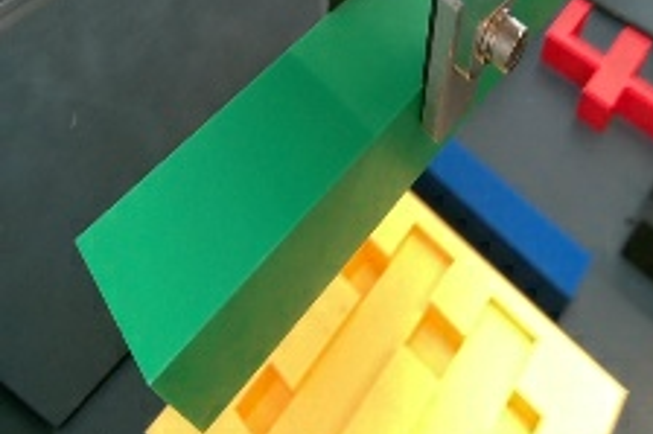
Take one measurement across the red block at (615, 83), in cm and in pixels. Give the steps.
Real span ≈ 10.6 cm
Endpoints: (592, 122), (645, 35)
Span in the image = sqrt((645 - 592)^2 + (122 - 35)^2) = 102 px
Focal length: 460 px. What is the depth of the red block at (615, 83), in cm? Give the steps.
Depth = focal length * real span / span in the image = 460 * 10.6 / 102 = 47.8 cm
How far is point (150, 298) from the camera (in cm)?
11.1
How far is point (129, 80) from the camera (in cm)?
37.6
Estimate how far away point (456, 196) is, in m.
0.407
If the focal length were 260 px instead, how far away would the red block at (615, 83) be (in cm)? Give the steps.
Depth = focal length * real span / span in the image = 260 * 10.6 / 102 = 27.0 cm
